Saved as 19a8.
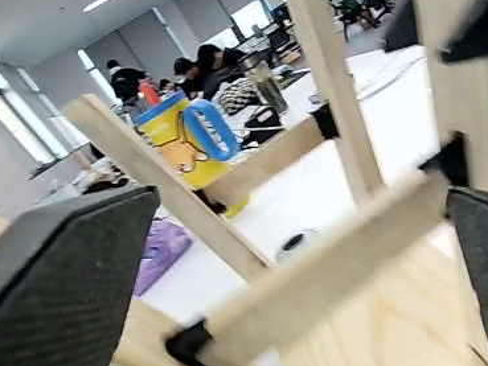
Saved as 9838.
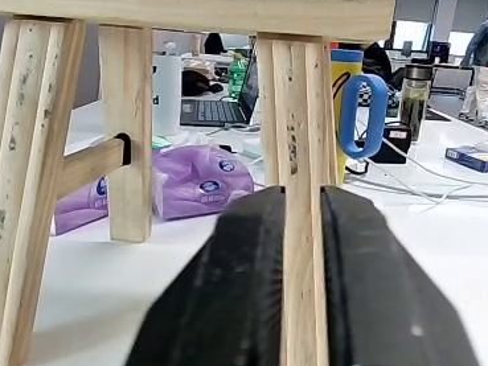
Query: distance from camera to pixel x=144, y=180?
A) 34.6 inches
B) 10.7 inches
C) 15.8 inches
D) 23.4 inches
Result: C
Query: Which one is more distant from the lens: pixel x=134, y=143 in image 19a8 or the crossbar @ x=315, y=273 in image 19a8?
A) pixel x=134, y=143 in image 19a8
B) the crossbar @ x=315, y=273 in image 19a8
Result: A
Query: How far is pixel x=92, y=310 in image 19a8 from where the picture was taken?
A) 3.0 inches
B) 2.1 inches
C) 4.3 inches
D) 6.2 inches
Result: A
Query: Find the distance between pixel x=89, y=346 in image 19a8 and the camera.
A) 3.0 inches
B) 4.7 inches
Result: A
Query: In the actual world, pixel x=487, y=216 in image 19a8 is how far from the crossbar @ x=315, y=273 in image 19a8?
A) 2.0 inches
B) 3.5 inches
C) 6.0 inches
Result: B
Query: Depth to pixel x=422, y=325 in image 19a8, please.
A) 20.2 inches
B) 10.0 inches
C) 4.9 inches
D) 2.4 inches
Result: B
